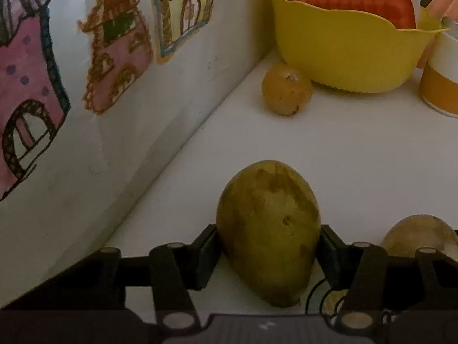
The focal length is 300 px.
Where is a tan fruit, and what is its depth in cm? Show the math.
Pixel: (286, 87)
Opposite edges: (264, 77), (307, 104)
Size in the image = √((307 − 264)² + (104 − 77)²) = 51 px
Physical size ≈ 4.5 cm
Distance from the camera = focal length × physical size ÷ size in the image = 300 × 4.5 ÷ 51 = 26.5 cm
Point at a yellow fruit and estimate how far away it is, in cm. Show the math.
Pixel: (268, 213)
Opposite edges: (254, 291), (280, 162)
Size in the image = √((280 − 254)² + (291 − 162)²) = 132 px
Physical size ≈ 6.1 cm
Distance from the camera = focal length × physical size ÷ size in the image = 300 × 6.1 ÷ 132 = 13.9 cm
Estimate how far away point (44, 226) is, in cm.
9.6
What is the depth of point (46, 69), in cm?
8.1
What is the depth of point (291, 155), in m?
0.235
